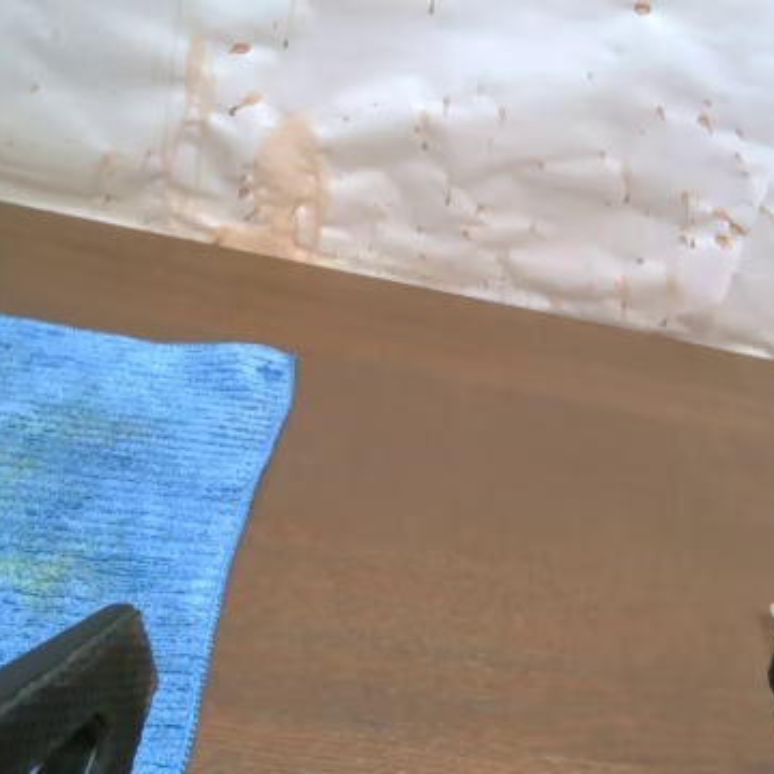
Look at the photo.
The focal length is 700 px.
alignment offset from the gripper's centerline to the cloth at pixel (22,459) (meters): 0.219 left, 0.106 down
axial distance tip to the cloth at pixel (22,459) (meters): 0.201
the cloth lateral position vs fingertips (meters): 0.219 left
